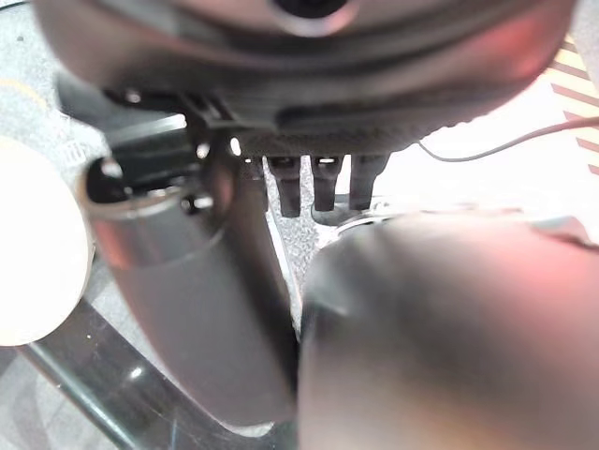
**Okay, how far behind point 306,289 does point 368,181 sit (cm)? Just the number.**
2.3

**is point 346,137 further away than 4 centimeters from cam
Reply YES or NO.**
YES

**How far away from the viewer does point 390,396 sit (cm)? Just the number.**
6.2

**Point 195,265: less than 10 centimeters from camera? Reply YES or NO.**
YES

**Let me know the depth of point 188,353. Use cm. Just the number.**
7.3

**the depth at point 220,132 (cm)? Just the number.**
6.0

